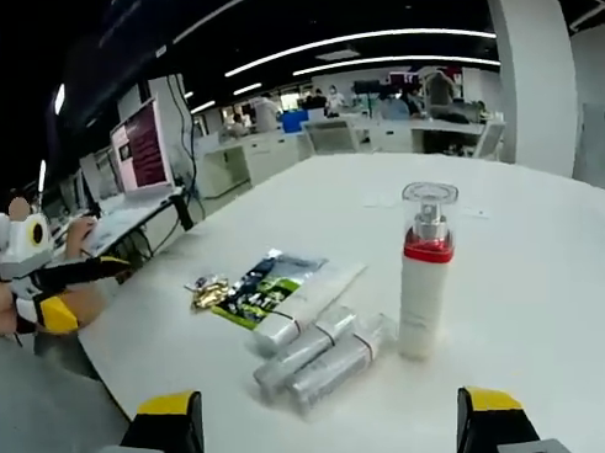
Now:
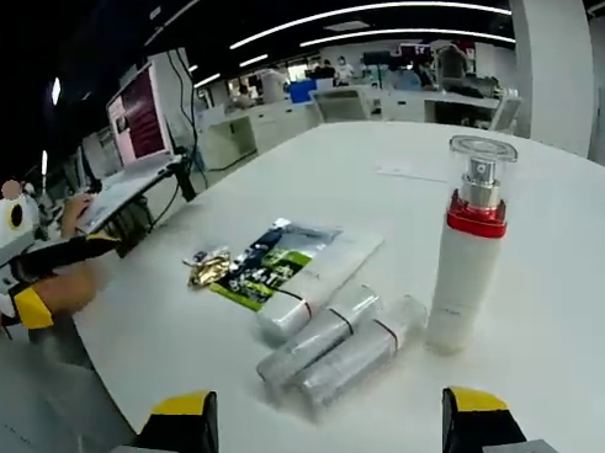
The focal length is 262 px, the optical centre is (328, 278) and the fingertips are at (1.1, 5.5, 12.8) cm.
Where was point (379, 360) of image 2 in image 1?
[355, 366]
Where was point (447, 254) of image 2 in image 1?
[406, 279]
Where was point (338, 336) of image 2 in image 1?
[322, 348]
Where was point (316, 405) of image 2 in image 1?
[303, 403]
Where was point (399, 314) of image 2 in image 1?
[374, 329]
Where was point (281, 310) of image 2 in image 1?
[274, 328]
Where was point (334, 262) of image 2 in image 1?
[320, 287]
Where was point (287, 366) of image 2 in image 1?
[279, 372]
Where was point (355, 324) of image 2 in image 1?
[336, 338]
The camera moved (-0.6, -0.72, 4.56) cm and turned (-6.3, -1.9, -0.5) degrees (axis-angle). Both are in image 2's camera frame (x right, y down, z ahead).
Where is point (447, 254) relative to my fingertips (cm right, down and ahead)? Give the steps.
In image 1: (406, 279)
Lens distortion: too large to triangulate
Estimated depth ≈ 14.9 cm
Right of the camera ≈ 7.3 cm
Down from the camera ≈ -1.5 cm
Offset = (right, down, depth) − fingertips = (7.3, -1.5, 14.9) − (1.1, 5.5, 12.8) = (6.2, -7.0, 2.1) cm
Would closing now pinch that exact spot? no
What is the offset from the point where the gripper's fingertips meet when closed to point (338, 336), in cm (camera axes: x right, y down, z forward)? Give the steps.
In image 1: (322, 348)
Lens distortion: small
With the camera's turn undone = (322, 348) rotated by (6.3, 1.9, 0.5) degrees = (330, 318)
Shift in y = 318 − 336 = -18 px
Pixels from centre = 318 − 278 = 40 px
Depth = (focal length × move down − pixels from centre × move ahead) / shift = (262 × (-0.72) − 40 × 4.56) / (-18) = (-188.64 − 182.4) / (-18) = -371.04 / (-18) = 20.6 cm
Right of the camera ≈ 0.7 cm
Down from the camera ≈ 4.7 cm
Offset = (right, down, depth) − fingertips = (0.7, 4.7, 20.6) − (1.1, 5.5, 12.8) = (-0.4, -0.8, 7.8) cm
Would closing now pinch that exact spot? no
